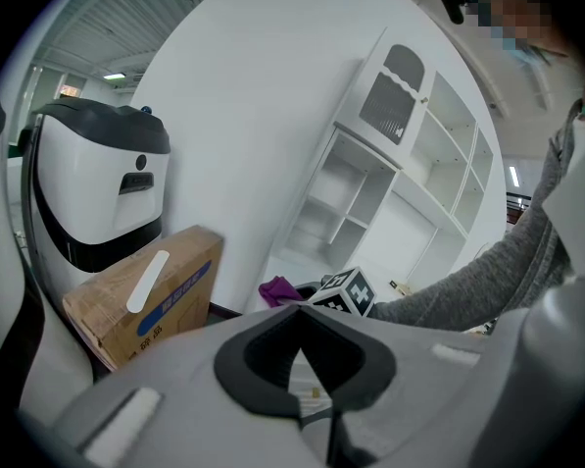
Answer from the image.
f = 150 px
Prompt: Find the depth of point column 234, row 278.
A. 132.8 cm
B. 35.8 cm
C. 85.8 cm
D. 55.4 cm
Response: C.

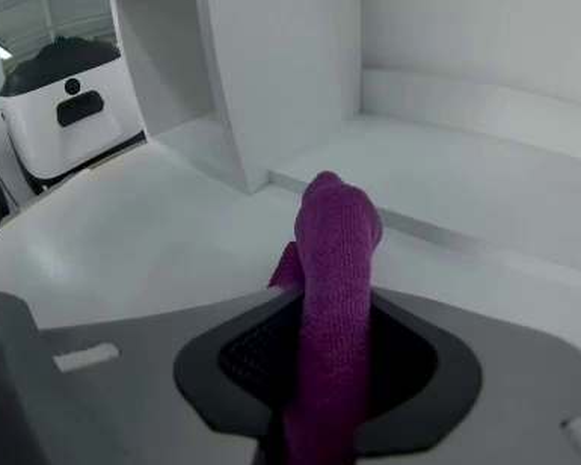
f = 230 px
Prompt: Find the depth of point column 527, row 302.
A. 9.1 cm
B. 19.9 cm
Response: A.

